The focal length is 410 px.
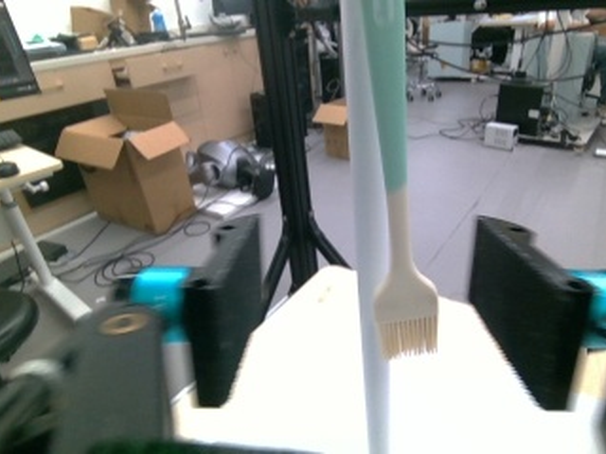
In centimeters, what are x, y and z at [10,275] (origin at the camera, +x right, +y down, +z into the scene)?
(-127.8, 21.2, 186.9)

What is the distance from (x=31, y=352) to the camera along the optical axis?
1.48 metres

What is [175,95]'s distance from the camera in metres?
2.67

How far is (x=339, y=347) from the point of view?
0.51 metres

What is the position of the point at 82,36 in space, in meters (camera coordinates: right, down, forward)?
(-1.313, -1.138, 2.523)

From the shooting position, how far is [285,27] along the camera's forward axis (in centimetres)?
113.6

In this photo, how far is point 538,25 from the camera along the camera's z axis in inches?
130.43

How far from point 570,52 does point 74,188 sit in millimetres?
3362

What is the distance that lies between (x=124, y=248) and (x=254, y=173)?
0.78 meters

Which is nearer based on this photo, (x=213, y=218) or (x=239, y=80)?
(x=213, y=218)

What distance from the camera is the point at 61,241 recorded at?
220.5 cm

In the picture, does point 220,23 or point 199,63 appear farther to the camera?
point 220,23

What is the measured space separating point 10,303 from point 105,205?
4.496ft

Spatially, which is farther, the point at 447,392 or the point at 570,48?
the point at 570,48

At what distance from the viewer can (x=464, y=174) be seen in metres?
2.47

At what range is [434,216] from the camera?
2.07m

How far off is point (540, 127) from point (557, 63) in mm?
522
